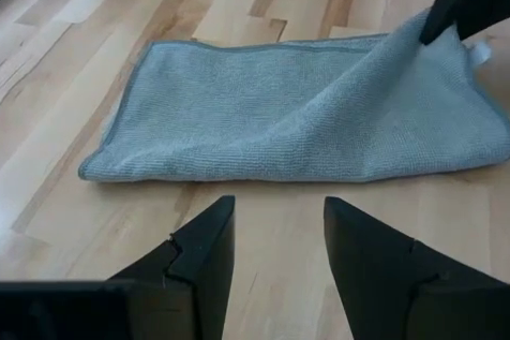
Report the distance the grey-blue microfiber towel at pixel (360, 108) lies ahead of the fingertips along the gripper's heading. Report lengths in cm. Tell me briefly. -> Roughly 16.6 centimetres ahead of the tips.
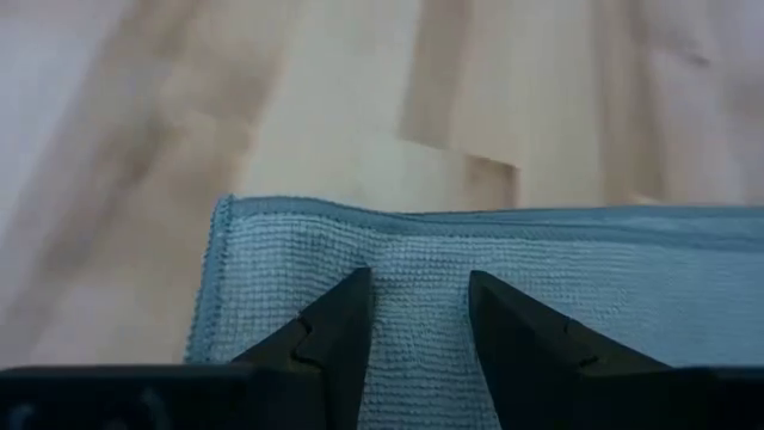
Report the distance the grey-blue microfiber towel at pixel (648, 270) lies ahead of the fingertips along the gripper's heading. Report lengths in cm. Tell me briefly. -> Roughly 0.7 centimetres ahead of the tips.
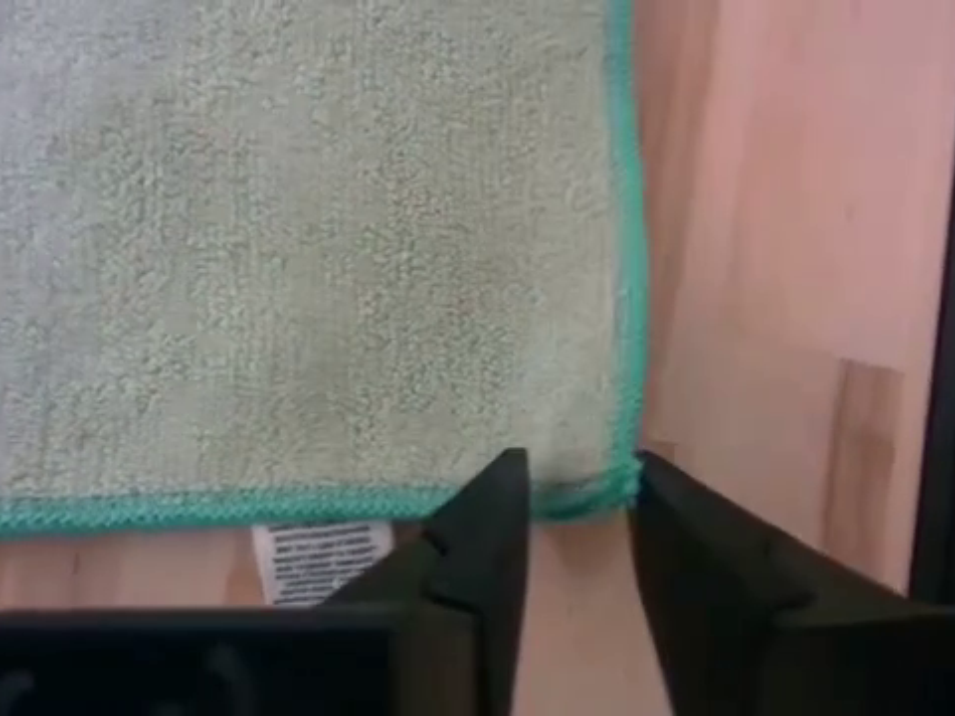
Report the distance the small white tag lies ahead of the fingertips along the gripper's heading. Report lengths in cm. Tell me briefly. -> Roughly 1.8 centimetres ahead of the tips.
